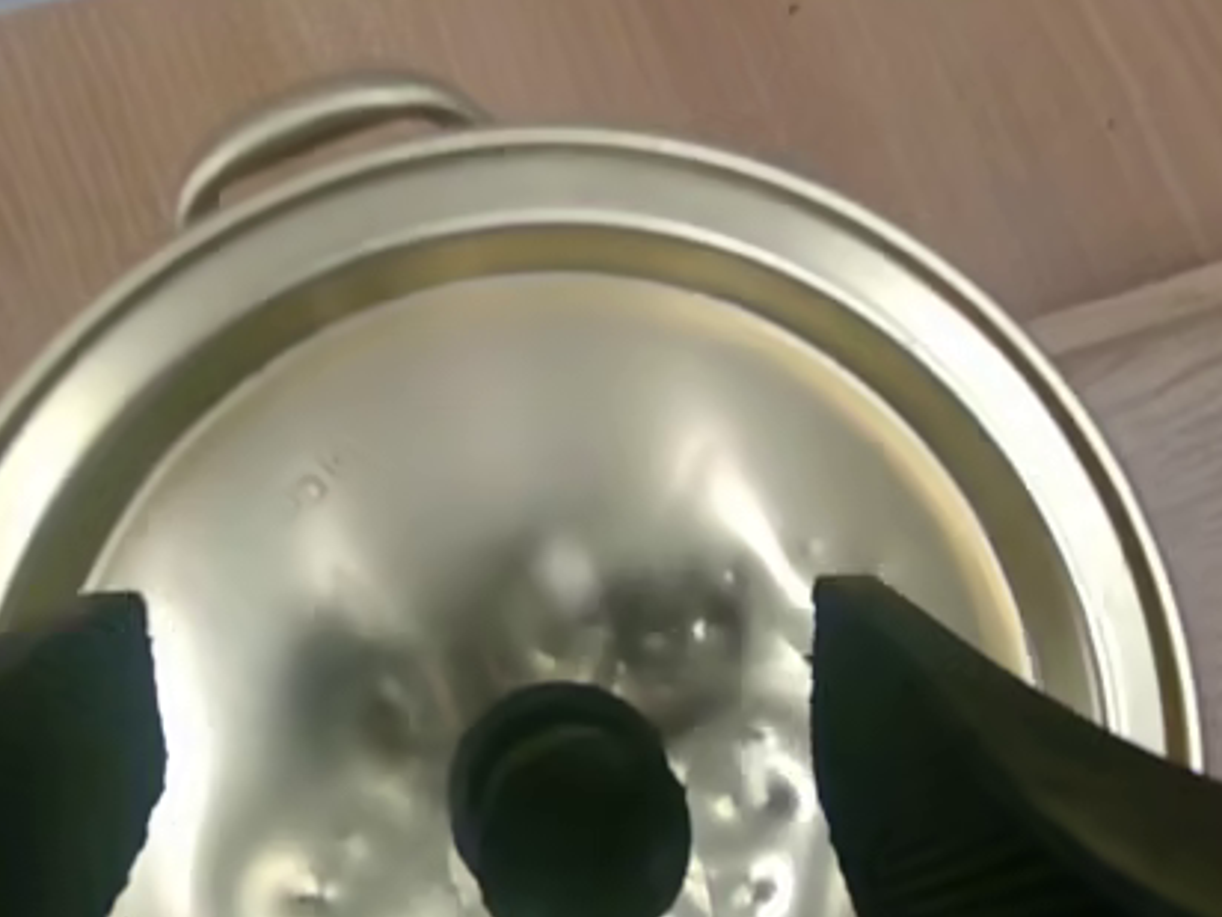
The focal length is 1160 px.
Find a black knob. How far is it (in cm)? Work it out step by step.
Location: (570, 811)
Edges: (472, 868), (668, 770)
Span in pixels = √((668 − 472)² + (868 − 770)²) = 219 px
True span ≈ 2.5 cm
Depth = focal length × true span / span in pixels = 1160 × 2.5 / 219 = 13.2 cm
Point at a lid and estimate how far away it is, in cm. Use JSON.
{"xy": [464, 422], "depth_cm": 15.7}
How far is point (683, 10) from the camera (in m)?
0.278
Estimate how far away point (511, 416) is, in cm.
15.8
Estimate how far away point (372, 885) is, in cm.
14.9
